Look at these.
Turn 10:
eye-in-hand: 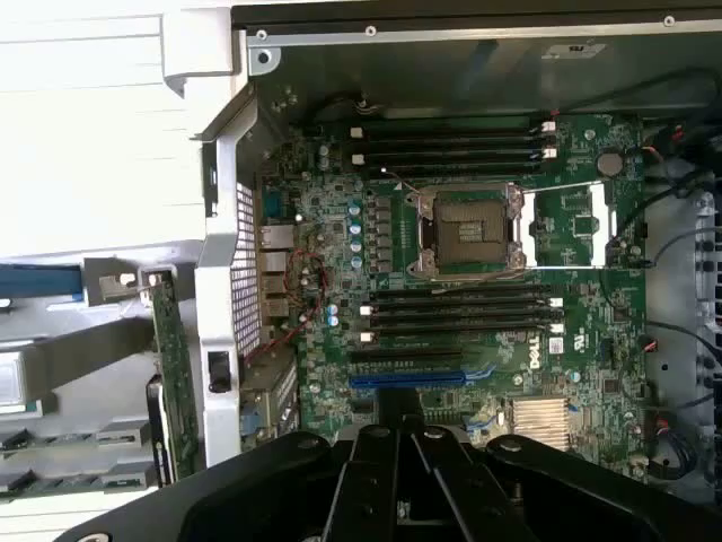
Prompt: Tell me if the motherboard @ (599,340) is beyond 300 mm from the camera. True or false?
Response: true

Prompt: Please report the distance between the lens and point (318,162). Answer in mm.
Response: approx. 354 mm

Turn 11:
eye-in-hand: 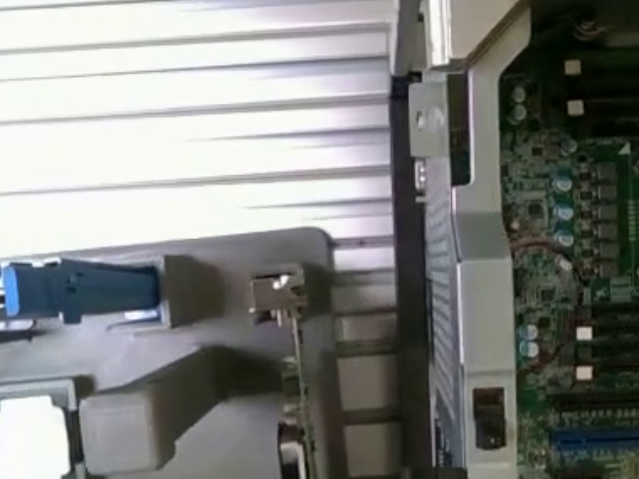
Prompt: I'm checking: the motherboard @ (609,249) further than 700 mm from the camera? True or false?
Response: false

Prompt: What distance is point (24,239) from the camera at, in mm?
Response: approx. 386 mm

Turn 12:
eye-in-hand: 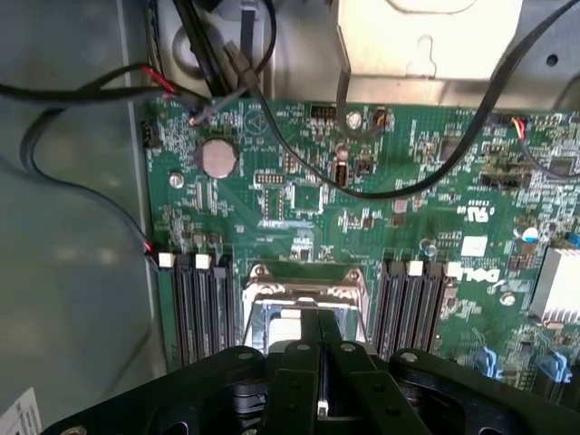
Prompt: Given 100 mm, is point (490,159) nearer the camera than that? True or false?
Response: false

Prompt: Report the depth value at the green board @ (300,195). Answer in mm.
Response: approx. 199 mm

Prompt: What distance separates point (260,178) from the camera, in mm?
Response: approx. 197 mm

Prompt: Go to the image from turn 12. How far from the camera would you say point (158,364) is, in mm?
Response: approx. 234 mm

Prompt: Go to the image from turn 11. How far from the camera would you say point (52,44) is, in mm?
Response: approx. 387 mm

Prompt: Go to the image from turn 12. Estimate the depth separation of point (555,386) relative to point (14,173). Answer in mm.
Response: approx. 109 mm

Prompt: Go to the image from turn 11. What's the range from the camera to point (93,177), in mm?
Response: approx. 383 mm

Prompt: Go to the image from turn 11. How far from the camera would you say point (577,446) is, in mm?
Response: approx. 338 mm

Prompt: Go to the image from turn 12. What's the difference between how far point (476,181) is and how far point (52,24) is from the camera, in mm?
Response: approx. 64 mm

